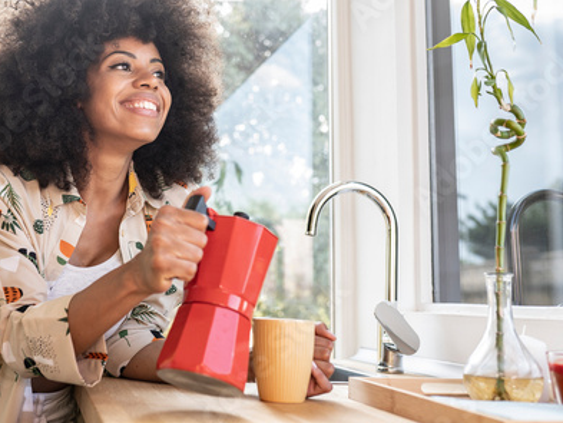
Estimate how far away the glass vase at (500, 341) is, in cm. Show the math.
Endpoints: (508, 273), (503, 400)
Physical span ≈ 14.1 cm
Span in pixels = √((508 − 503)² + (400 − 273)²) = 127 px
Focal length ≈ 680 px
Depth = focal length × physical span ÷ span in pixels = 680 × 14.1 ÷ 127 = 75.5 cm
